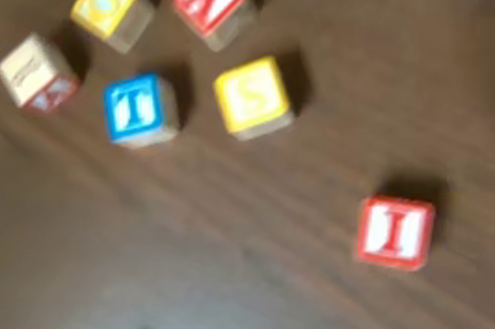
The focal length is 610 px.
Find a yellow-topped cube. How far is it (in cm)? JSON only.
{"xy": [114, 12], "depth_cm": 33.2}
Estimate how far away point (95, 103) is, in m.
0.366
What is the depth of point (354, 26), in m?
0.319
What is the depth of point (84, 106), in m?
0.368
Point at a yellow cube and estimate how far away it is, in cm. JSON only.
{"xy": [250, 93], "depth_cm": 30.4}
